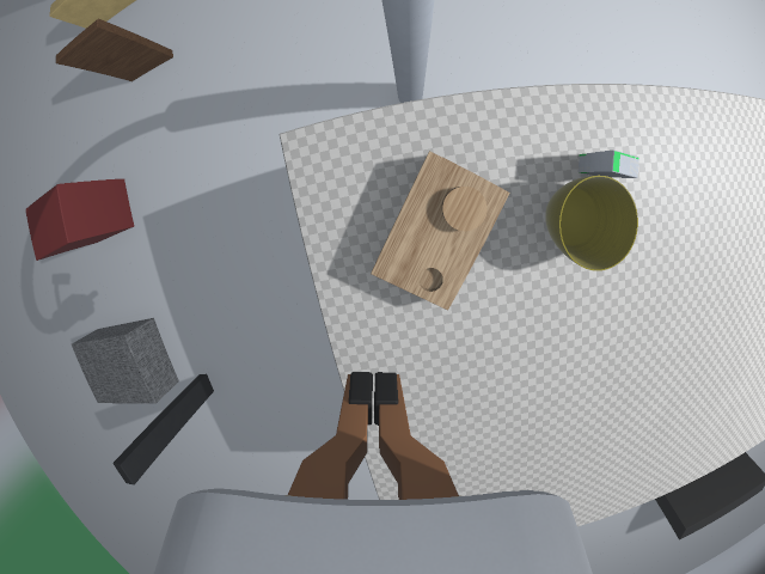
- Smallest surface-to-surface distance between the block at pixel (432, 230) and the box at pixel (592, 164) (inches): 4 inches
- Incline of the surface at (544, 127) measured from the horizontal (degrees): 0 degrees
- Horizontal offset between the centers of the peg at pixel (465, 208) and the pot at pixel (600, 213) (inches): 6 inches
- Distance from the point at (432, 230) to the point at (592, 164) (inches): 8 inches
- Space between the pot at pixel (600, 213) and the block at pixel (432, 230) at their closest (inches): 2 inches
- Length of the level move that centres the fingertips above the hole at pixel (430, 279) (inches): 2 inches
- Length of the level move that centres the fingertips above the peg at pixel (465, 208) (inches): 3 inches
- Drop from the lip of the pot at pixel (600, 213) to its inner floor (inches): 3 inches
